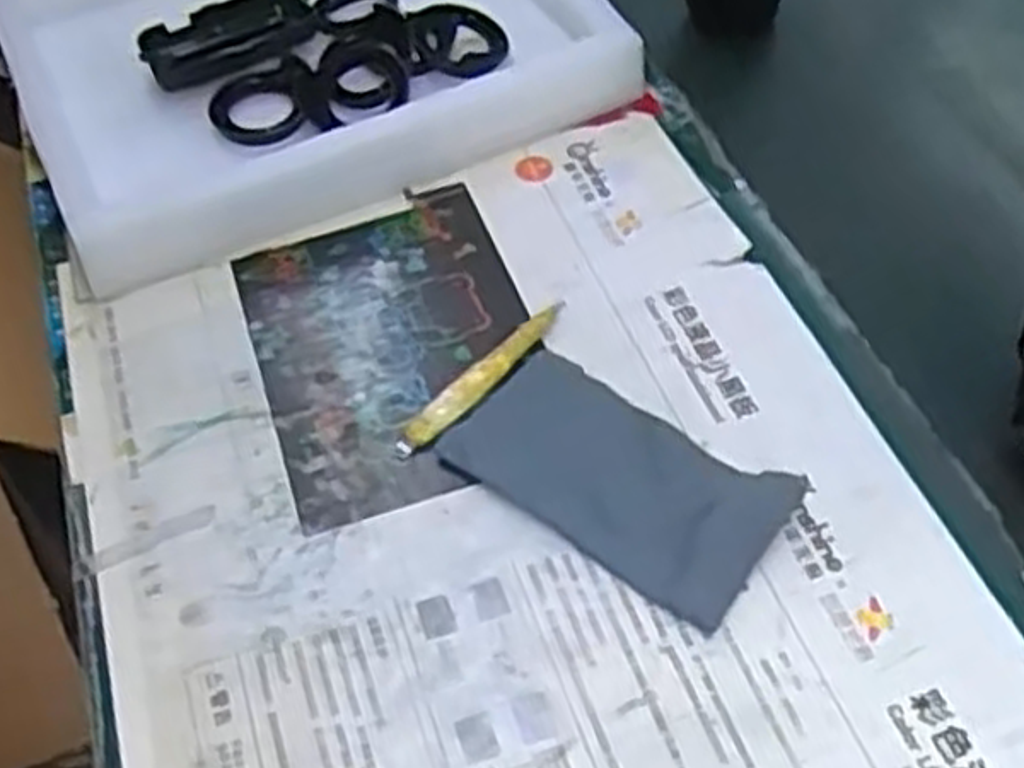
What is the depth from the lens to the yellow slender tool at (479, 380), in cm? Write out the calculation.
Opposite edges: (398, 453), (562, 307)
Physical size across the line of sight: about 11.1 cm
Size in pixels = sqrt((562 - 398)^2 + (453 - 307)^2) = 220 px
Focal length: about 1200 px
Depth = focal length * physical size / size in pixels = 1200 * 11.1 / 220 = 60.5 cm
